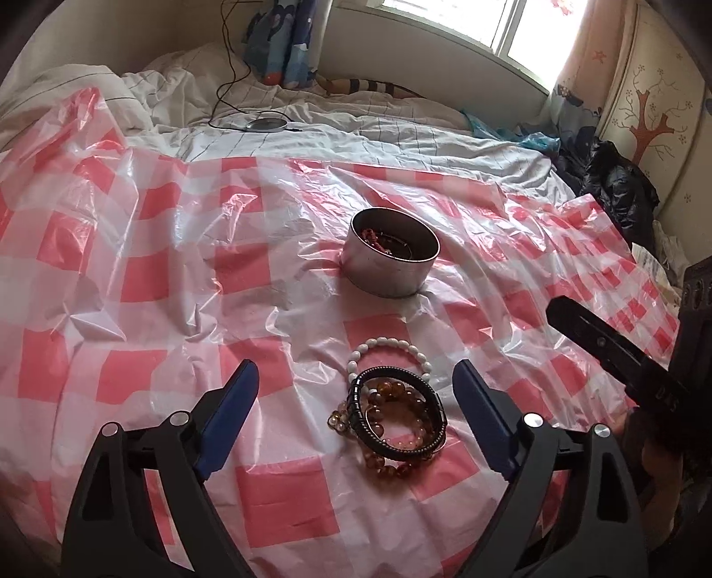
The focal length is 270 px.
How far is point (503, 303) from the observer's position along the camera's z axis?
0.308 metres

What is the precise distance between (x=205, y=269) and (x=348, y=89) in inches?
36.46

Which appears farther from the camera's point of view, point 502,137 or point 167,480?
point 502,137

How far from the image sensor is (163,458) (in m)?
0.050

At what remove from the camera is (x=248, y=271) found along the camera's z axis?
255mm

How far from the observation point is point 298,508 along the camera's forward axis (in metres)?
0.122

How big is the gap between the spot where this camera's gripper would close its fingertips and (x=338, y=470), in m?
0.083

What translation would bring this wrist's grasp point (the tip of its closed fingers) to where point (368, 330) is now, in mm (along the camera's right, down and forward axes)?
(14, 1, 111)

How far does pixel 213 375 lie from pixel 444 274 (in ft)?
0.865

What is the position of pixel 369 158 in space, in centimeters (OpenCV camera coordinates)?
(3.2, -26.0, 49.7)

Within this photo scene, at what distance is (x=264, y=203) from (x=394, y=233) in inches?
6.47

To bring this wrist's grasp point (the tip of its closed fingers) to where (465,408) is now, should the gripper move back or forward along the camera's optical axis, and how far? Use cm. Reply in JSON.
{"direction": "back", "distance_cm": 3.5}

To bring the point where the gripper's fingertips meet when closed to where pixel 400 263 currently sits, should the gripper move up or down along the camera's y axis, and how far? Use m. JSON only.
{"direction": "up", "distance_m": 0.058}

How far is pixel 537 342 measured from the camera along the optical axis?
10.85 inches

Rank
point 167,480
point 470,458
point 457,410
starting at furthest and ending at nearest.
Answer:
1. point 457,410
2. point 470,458
3. point 167,480

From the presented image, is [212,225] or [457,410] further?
[212,225]

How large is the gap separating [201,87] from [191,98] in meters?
0.053

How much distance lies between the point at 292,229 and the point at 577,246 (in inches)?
25.07

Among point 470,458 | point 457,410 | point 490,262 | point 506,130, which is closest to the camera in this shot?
point 470,458

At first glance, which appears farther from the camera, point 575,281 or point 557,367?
point 575,281

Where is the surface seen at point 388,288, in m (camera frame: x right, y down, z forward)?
(0.034, -0.001, 0.265)

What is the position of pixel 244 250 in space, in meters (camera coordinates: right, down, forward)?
(-0.111, -0.041, 0.264)

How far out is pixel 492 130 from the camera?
3.028 feet

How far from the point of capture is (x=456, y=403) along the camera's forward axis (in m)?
0.204

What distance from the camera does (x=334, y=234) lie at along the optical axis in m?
0.319

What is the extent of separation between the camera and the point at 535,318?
0.305 meters

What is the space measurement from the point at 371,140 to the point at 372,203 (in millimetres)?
389
